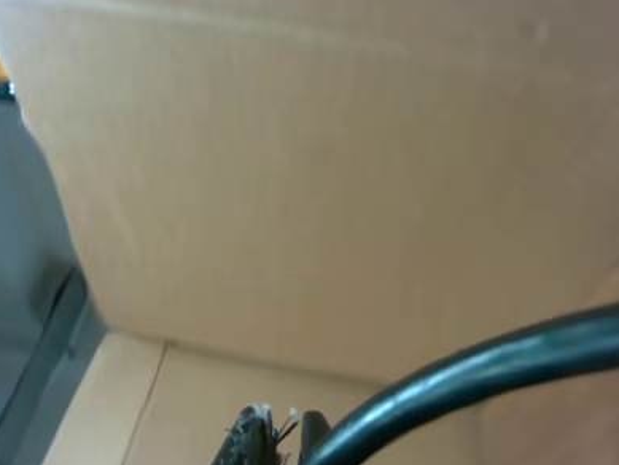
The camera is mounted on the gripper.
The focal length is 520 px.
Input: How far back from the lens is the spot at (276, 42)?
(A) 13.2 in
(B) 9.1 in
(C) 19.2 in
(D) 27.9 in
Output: C
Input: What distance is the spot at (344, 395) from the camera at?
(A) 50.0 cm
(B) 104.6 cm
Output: B
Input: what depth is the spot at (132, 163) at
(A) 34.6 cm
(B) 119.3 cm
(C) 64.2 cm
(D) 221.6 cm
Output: C
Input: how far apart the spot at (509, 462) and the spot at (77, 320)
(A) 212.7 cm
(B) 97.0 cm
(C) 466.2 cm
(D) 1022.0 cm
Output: C
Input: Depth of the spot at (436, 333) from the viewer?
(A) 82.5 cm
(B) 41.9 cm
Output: A
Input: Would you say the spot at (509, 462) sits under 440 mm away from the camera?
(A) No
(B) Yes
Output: A
